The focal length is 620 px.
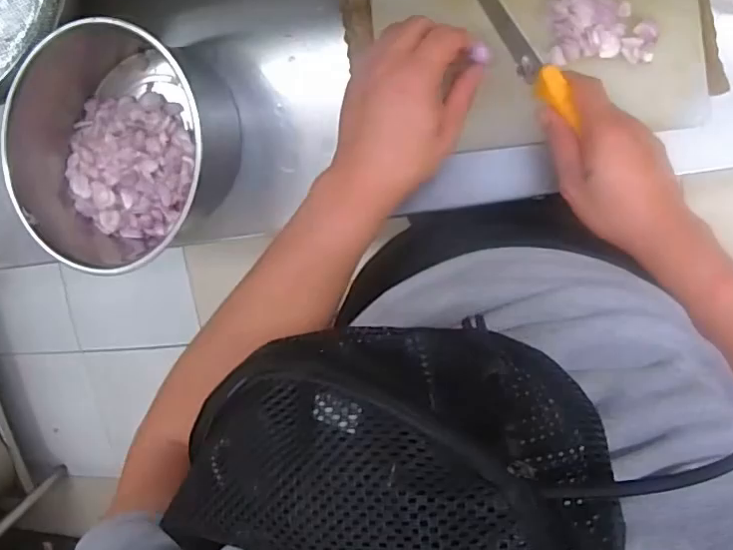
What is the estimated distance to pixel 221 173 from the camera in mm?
557

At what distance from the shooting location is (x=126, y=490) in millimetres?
345

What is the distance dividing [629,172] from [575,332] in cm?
14.2

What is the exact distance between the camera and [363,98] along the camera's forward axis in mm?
436

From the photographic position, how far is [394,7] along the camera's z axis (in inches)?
18.96

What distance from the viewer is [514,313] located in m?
0.344

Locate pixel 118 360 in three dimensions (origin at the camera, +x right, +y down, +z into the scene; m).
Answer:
(-0.643, 0.233, 1.499)

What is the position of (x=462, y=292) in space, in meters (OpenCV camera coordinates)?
(0.058, 0.011, 0.374)

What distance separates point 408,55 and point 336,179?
103mm

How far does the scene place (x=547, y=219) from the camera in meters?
0.592

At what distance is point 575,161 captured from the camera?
1.391 ft

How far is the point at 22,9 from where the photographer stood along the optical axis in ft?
1.630

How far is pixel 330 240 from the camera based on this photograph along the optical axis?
0.427m

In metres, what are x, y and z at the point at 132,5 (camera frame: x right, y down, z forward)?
(-0.237, -0.249, 0.530)
